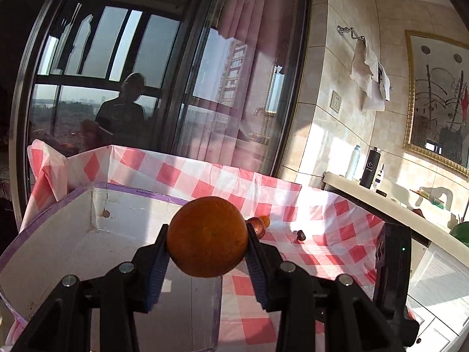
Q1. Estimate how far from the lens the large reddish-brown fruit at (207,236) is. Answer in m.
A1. 0.092 meters

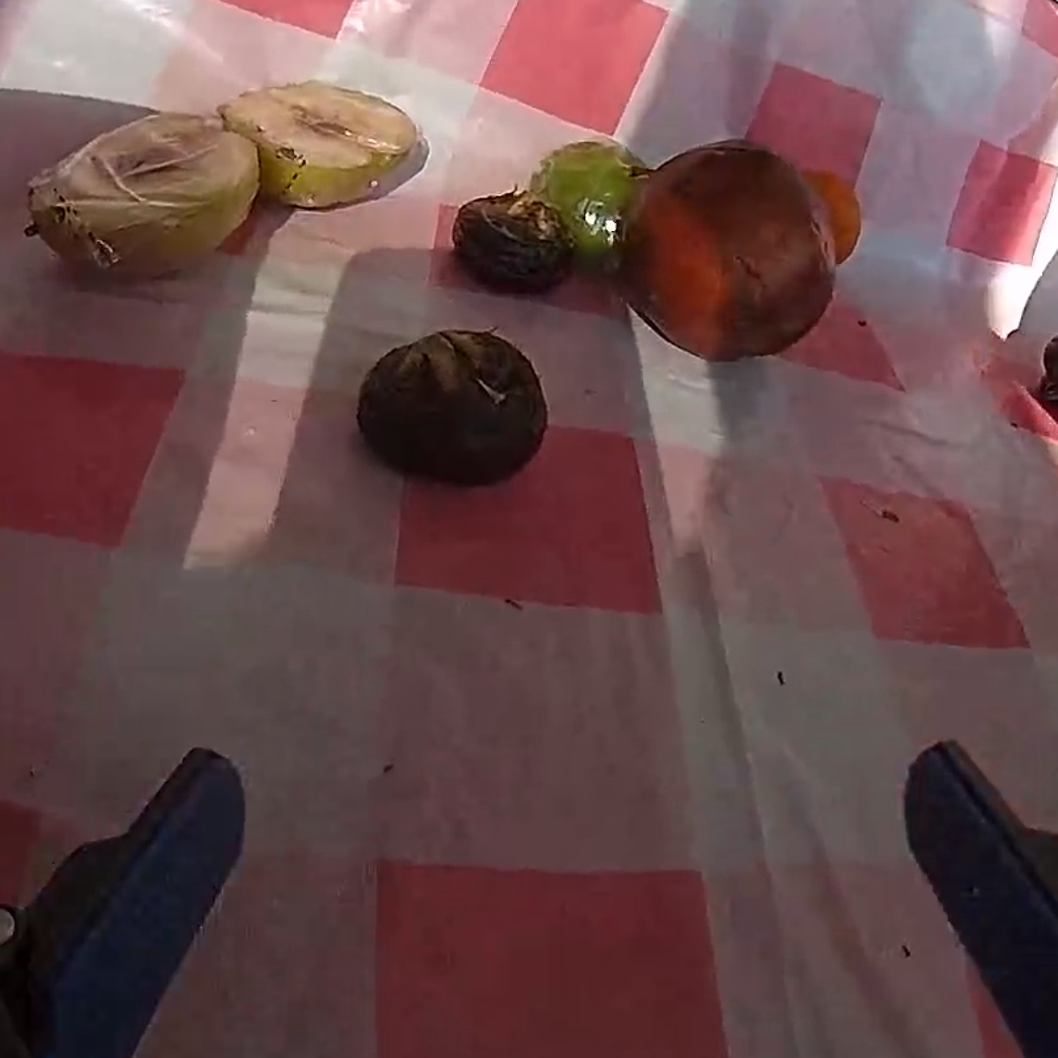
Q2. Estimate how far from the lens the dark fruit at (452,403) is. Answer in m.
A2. 0.169 meters

